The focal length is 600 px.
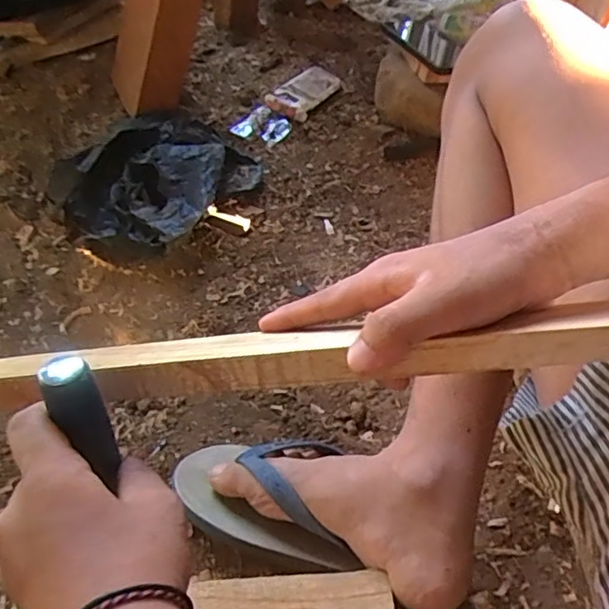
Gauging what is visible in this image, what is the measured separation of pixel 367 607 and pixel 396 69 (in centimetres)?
72.1

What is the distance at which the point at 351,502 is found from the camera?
44.2 centimetres

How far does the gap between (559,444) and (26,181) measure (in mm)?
741

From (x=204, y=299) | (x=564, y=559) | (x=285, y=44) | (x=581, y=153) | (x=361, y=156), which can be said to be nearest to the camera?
(x=581, y=153)

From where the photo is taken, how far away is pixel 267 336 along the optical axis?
0.339 meters

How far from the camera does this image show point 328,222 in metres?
0.773

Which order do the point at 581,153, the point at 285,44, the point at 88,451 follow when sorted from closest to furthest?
the point at 88,451, the point at 581,153, the point at 285,44

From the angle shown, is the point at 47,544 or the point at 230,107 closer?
the point at 47,544

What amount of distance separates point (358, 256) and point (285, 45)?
0.522 meters

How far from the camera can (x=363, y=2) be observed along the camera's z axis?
1.190 metres

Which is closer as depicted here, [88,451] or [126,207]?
[88,451]

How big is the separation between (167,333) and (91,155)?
0.263 meters

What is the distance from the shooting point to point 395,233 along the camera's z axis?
75.2cm

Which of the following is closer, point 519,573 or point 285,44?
point 519,573

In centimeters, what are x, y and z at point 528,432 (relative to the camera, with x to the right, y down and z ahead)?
(12.8, 7.3, 34.5)

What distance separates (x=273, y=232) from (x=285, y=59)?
41.5 cm

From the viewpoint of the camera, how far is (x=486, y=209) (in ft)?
1.396

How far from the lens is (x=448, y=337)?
281mm

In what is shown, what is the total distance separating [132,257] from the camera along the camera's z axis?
72.2 centimetres

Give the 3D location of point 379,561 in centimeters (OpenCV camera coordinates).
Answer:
(5.4, 18.5, 43.4)

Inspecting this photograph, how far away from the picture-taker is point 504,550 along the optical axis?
1.626 feet

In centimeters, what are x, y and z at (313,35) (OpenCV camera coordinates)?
(1.6, -49.7, 111.3)

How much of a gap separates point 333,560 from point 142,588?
0.932 feet
